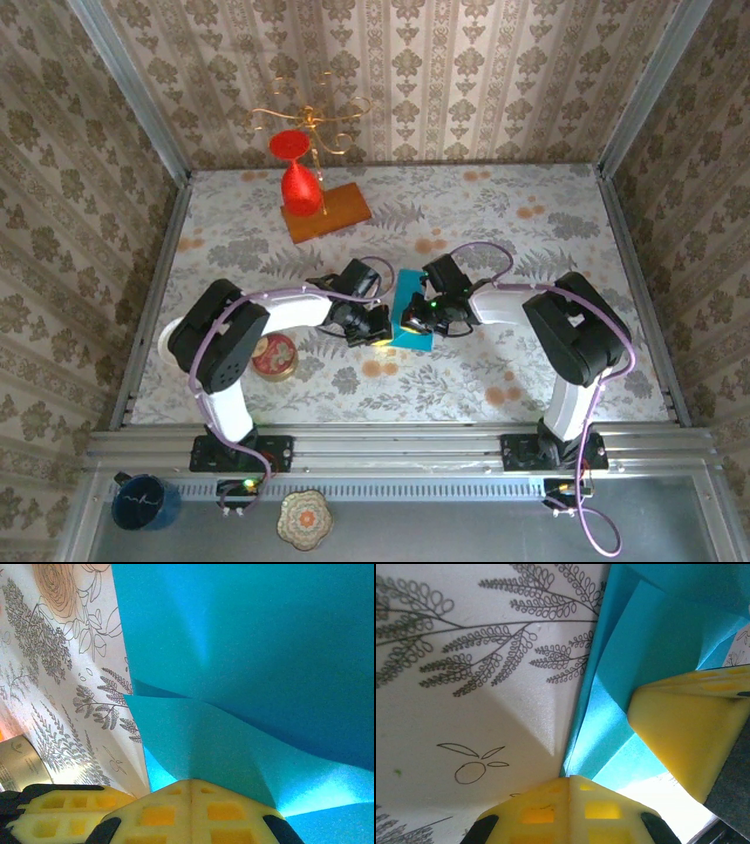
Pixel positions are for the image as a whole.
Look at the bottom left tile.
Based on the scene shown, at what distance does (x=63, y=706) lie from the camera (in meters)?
0.156

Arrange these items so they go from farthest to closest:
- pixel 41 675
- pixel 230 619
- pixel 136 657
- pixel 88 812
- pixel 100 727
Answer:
1. pixel 41 675
2. pixel 100 727
3. pixel 88 812
4. pixel 136 657
5. pixel 230 619

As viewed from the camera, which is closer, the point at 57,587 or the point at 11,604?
the point at 57,587

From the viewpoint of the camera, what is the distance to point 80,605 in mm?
99

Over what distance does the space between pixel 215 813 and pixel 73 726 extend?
124 millimetres

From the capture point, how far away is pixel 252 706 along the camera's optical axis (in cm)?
6.1

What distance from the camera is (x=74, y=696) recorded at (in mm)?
138

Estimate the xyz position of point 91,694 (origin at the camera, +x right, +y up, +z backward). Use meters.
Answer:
(-0.052, 0.005, -0.123)

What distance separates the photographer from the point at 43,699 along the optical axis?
0.586 feet

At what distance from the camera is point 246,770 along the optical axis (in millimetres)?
70

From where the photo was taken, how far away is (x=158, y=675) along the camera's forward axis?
0.080 meters

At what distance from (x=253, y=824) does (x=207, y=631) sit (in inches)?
2.07

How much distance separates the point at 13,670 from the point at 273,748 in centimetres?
23.2

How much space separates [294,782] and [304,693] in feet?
0.084

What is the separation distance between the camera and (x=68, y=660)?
0.125 m

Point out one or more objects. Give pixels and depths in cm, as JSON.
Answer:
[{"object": "paper", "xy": [263, 651], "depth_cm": 5.4}]

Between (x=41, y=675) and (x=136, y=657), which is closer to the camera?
(x=136, y=657)

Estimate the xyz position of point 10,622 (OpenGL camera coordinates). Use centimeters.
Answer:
(-12.9, 5.9, -16.3)
